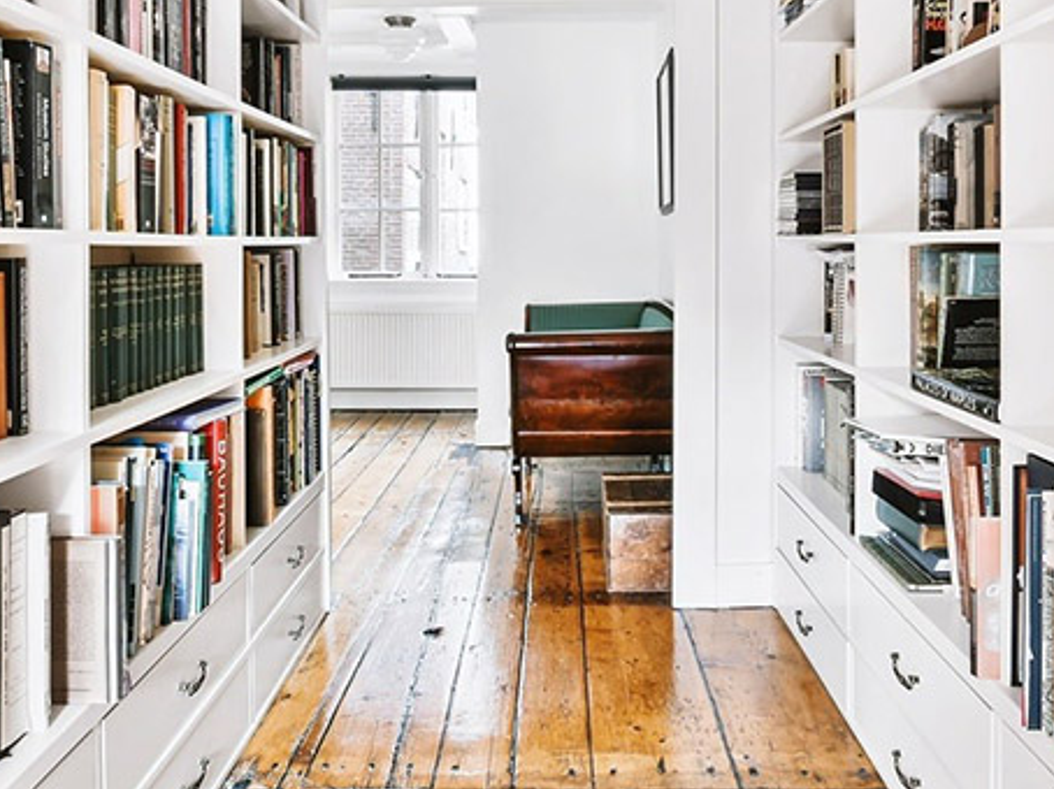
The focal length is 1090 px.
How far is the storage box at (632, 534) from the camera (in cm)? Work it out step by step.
Opposite edges: (637, 472), (637, 596)
Actual span ≈ 40.8 cm
Span in pixels = 596 - 472 = 124 px
Distance = focal length × actual span / span in pixels = 1090 × 40.8 / 124 = 358.6 cm
